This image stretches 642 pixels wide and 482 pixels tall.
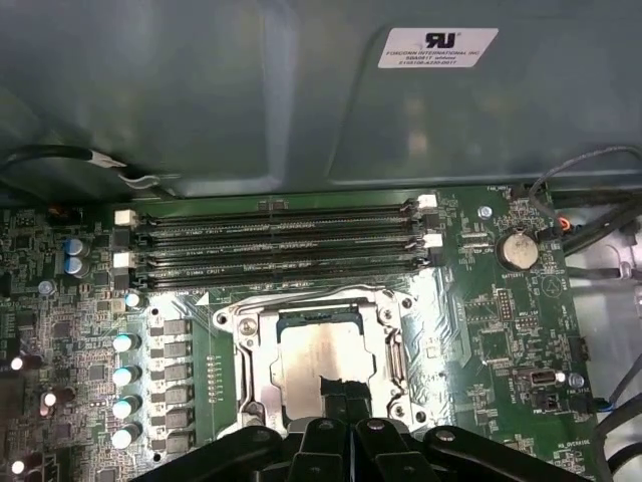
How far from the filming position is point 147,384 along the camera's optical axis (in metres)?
0.187

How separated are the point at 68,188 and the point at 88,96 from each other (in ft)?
0.248

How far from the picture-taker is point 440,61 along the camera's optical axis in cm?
11.9

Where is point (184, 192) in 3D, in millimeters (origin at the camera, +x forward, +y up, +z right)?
(206, 28, -70)

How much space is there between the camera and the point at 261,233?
20.6 centimetres

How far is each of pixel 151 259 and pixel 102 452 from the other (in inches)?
3.57

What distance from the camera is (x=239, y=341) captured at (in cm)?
19.2

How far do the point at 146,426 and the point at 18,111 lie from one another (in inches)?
5.53

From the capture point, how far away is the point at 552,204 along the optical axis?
23.1 cm

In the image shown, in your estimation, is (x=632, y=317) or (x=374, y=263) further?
(x=632, y=317)

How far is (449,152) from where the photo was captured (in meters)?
0.185

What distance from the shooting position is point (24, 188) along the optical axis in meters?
0.167

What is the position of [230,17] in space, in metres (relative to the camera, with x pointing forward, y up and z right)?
(0.097, 0.056, -0.022)

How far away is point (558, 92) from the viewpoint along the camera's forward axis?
14.1cm

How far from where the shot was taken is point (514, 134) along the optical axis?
0.561 ft

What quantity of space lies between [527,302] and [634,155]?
95mm

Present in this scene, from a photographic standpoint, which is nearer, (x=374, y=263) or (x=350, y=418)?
(x=350, y=418)

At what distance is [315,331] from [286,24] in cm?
13.5

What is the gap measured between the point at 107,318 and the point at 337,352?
11.3cm

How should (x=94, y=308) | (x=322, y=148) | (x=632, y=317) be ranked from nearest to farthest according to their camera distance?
(x=322, y=148)
(x=94, y=308)
(x=632, y=317)

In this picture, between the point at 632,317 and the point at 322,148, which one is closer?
the point at 322,148

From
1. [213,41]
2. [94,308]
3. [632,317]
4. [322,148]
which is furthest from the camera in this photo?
[632,317]

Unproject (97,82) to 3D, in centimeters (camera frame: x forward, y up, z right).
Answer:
(11.9, 5.0, -6.7)
